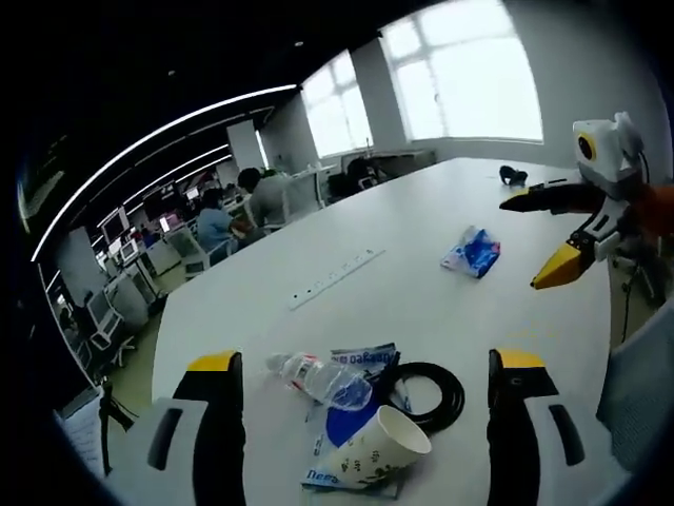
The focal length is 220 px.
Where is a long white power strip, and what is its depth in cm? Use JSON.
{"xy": [300, 297], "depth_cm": 49.4}
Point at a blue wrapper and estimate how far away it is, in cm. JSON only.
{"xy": [476, 252], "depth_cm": 45.2}
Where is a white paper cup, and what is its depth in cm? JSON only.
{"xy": [390, 442], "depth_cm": 13.1}
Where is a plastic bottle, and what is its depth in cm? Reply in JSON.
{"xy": [333, 384], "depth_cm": 23.6}
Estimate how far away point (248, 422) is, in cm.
24.0
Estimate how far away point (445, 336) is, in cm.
31.3
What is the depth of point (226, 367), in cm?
8.2
